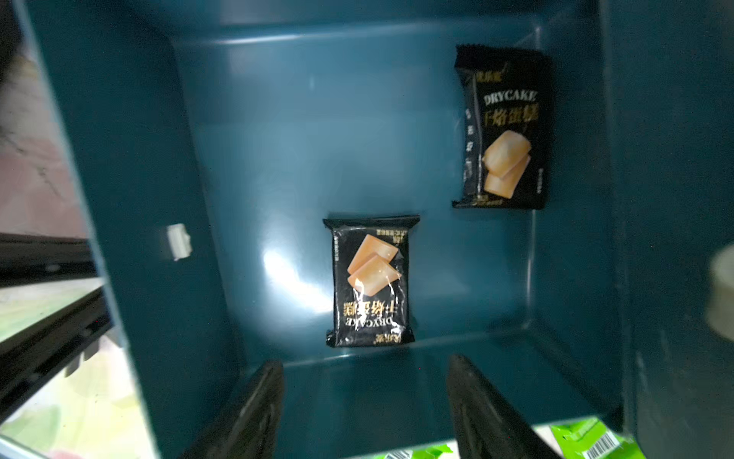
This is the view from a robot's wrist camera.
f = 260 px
Operator: When shrinking the frame from the right edge only, which survives the crop longest, the black packet @ (371, 241) or the green packet @ (585, 438)?
Robot: the black packet
Operator: If this photo were flipped top-to-bottom, which side of the green packet @ (585, 438) would the black packet @ (371, 241) be on: right or left?
Robot: left
Operator: Pulling a blind down over this picture from the top, which disappears first: the black packet @ (371, 241) or the green packet @ (585, 438)?
Robot: the black packet
